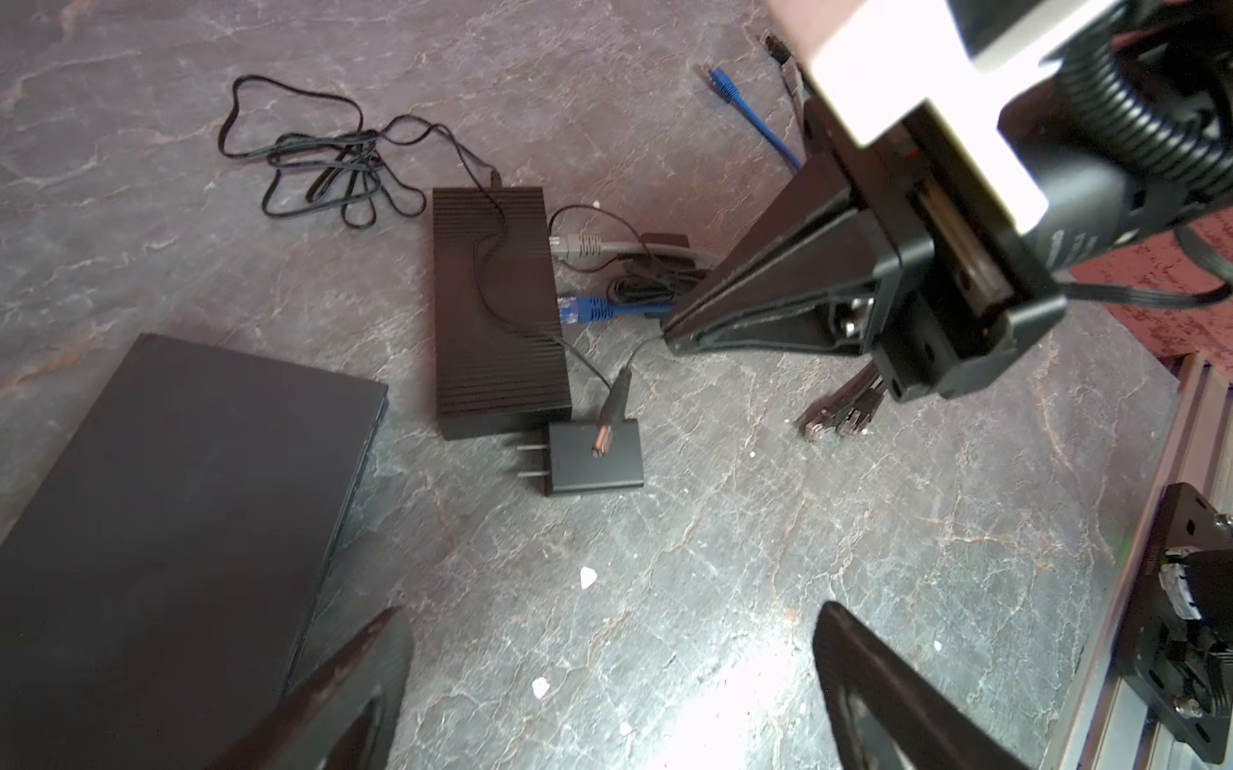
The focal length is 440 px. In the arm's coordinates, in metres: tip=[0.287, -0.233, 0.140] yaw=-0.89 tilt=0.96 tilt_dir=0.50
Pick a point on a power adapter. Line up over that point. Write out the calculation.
Power adapter: pixel (580, 471)
Spot straight below the gripper: (539, 626)
Error right in the image ≈ 0.012 m
Error up in the image ≈ 0.064 m
Image right, in the arm's axes = (cos(yaw), sin(yaw)) = (cos(-0.89), sin(-0.89)) = (0.629, -0.777)
Image up, in the arm's axes = (-sin(yaw), cos(yaw)) = (0.777, 0.629)
Move = error right × image right + error up × image up = 0.012 × (0.629, -0.777) + 0.064 × (0.777, 0.629) = (0.057, 0.031) m
Target = tip + move = (0.287, -0.233) + (0.057, 0.031) = (0.344, -0.202) m
Length of the move = √(0.057² + 0.031²) = 0.065 m
Lined up before the move (within 0.02 m)? 0.065 ≥ 0.02, so no
